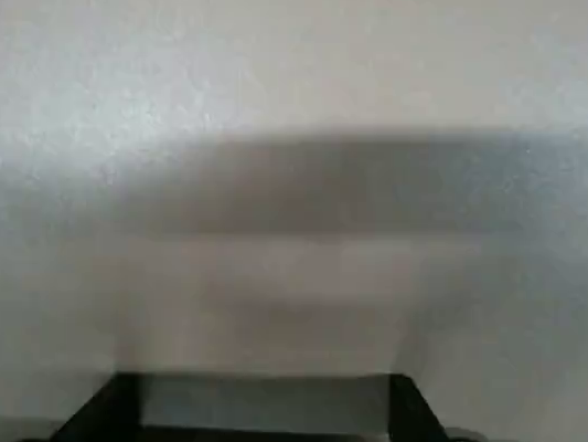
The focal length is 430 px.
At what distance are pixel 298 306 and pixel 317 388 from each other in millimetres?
29

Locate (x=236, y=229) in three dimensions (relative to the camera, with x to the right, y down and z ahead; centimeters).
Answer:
(-1.8, 0.3, 13.3)

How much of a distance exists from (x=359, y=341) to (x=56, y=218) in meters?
0.103

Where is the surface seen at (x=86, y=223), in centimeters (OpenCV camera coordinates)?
(-6.5, 0.1, 13.2)

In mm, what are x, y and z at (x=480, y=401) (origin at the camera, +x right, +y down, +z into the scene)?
(64, 62, 143)

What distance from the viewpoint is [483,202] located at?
0.133m

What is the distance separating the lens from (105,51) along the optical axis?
125 millimetres

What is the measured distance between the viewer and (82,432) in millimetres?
103

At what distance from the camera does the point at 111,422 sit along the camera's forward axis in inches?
4.67

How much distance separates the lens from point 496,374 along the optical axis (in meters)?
0.142

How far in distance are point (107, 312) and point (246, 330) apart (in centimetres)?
4.5

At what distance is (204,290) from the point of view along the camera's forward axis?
136 millimetres

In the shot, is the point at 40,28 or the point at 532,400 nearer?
the point at 40,28

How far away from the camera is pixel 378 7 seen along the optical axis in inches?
4.96

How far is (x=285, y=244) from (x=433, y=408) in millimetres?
76

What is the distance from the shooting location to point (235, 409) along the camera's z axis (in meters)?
0.141

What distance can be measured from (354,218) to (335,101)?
3.5 centimetres

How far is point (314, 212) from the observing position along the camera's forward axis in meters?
0.133

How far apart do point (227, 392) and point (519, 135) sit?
123 millimetres
